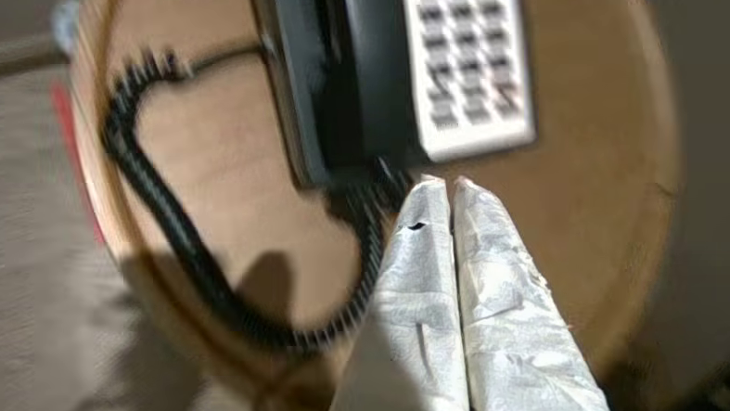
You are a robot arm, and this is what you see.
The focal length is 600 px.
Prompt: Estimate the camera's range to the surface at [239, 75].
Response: 34.5 cm.

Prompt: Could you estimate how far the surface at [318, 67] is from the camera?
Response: 31.6 cm.

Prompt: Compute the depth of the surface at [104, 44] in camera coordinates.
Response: 31.8 cm.

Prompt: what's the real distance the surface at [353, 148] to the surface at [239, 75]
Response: 8.2 cm.

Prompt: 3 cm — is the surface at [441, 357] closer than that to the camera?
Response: No.

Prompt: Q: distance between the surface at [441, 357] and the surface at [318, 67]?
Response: 25.7 cm.

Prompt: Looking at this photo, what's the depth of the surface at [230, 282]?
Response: 33.5 cm.

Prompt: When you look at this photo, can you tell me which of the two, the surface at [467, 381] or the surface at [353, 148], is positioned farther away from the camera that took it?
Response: The surface at [353, 148].

